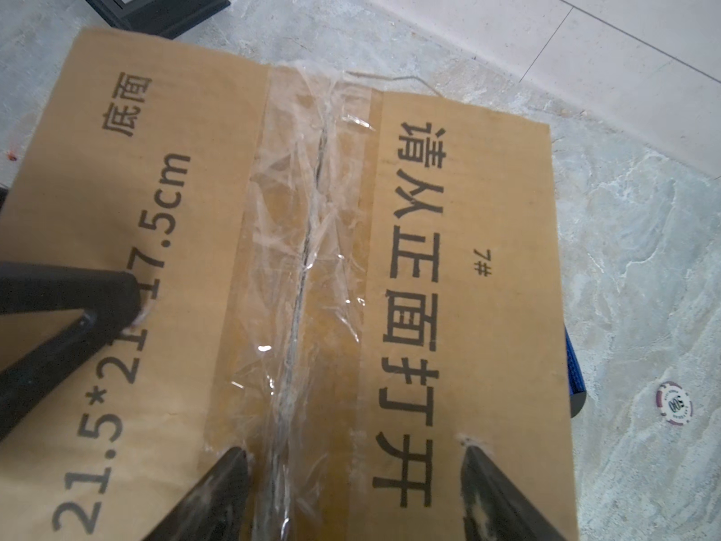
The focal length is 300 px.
Which is further off, the poker chip at column 675, row 403 or point column 420, row 489? Return JSON.
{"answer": "poker chip at column 675, row 403"}
How far is point column 15, row 452 from where the picture was taken, in metres? Return JSON.
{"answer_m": 0.081}
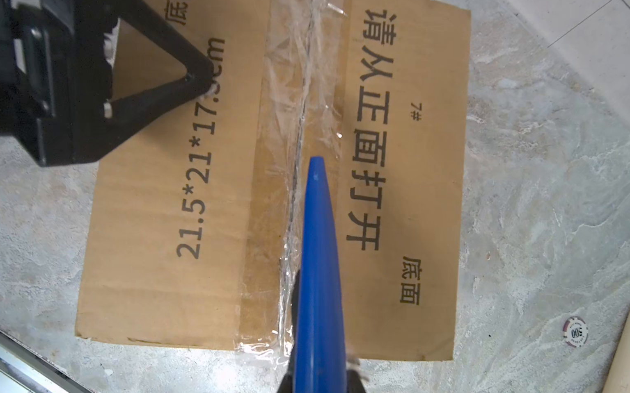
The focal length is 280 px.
Which is further off, the box at column 169, row 187 or the poker chip at column 574, row 332? Return JSON.
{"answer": "poker chip"}
How far is the cream wooden handle at column 617, row 374 from where the picture was taken, in metres? Return JSON.
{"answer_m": 0.366}
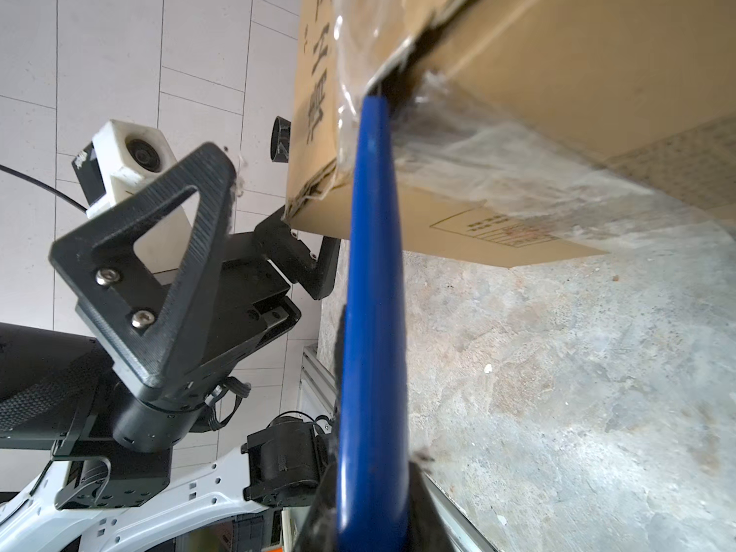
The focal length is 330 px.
Which is further off, point column 448, row 483 or point column 243, row 38? Return JSON.
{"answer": "point column 243, row 38"}
How far is point column 311, row 375 from where the picture was taken, in metres? Return JSON.
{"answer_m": 0.665}
